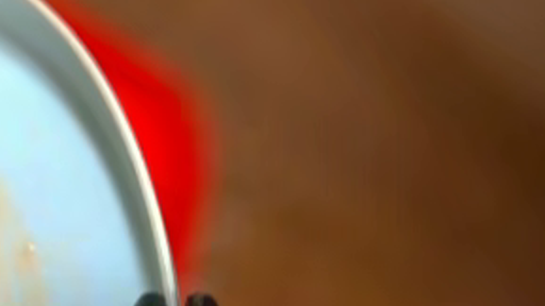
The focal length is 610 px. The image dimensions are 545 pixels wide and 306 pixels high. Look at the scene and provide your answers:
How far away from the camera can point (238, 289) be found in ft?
1.111

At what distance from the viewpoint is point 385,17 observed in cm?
52.0

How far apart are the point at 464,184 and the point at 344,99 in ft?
0.520

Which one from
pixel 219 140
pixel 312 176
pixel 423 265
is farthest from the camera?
pixel 423 265

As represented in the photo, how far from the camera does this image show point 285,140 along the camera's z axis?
395 millimetres

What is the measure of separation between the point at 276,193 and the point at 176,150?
82 mm

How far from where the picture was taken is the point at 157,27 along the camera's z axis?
0.335 metres

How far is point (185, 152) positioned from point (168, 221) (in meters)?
0.039

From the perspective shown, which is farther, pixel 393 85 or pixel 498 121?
pixel 498 121

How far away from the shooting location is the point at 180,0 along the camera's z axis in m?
0.353

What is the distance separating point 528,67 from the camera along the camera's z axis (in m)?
0.681

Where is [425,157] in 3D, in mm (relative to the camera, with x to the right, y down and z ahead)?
(118, 2, 512)

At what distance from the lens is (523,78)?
69.1 cm

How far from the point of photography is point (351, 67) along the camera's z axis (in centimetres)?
46.7

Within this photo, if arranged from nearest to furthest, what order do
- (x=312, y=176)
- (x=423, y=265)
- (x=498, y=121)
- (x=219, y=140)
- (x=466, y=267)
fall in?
(x=219, y=140), (x=312, y=176), (x=423, y=265), (x=466, y=267), (x=498, y=121)

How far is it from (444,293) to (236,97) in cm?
23.1

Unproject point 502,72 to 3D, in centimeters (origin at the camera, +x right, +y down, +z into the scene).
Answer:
(23.1, -8.4, 66.1)

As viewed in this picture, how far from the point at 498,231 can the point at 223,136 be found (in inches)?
12.52

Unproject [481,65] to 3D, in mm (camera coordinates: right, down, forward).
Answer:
(201, -87, 630)

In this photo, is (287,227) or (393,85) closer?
(287,227)

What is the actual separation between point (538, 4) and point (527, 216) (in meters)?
0.196

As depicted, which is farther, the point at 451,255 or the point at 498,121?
the point at 498,121

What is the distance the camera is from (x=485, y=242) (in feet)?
1.805
